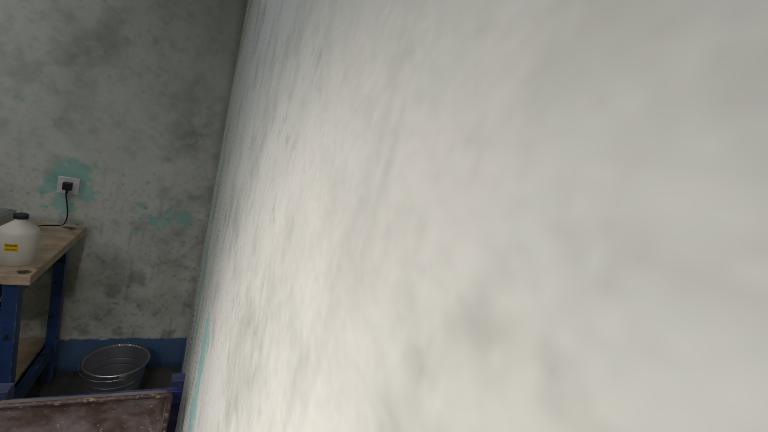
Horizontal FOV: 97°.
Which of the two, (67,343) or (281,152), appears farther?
(67,343)

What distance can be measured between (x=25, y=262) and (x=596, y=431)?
1834mm

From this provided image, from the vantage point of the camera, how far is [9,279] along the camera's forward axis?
1.20 metres

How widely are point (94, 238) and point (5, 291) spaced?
1.891 feet

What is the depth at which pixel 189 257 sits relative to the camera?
2004 mm

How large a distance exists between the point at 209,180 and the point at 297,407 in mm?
2054

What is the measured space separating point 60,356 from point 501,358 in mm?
2639

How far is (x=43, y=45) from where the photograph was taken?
1.52 metres

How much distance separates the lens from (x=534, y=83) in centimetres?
6.2

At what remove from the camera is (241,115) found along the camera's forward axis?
2.576 ft

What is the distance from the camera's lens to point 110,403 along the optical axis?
2.986 ft

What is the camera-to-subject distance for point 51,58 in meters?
1.54

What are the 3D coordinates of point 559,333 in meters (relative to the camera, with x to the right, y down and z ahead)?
(0.026, 0.018, 0.051)

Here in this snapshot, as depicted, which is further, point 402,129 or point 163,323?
point 163,323

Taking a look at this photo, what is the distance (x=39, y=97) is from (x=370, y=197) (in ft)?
7.21

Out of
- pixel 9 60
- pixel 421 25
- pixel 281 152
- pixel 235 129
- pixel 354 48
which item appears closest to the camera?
pixel 421 25

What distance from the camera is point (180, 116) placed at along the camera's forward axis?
1804 millimetres

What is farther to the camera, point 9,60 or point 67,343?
point 67,343

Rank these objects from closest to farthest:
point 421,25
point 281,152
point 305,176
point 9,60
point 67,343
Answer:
point 421,25 < point 305,176 < point 281,152 < point 9,60 < point 67,343

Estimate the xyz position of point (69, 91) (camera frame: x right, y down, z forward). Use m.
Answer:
(-1.472, -0.583, 1.594)

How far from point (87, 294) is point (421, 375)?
7.913 ft

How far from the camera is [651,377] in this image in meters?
0.04

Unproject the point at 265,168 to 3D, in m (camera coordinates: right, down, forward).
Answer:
(-0.117, -0.047, 0.335)
